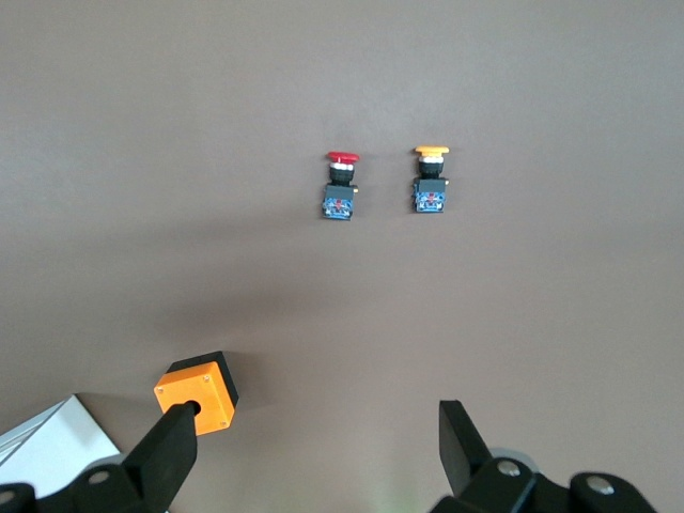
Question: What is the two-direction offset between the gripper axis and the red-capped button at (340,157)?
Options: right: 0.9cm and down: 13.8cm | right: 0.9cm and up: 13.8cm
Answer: right: 0.9cm and up: 13.8cm

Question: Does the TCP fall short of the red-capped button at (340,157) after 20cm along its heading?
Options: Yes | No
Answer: Yes

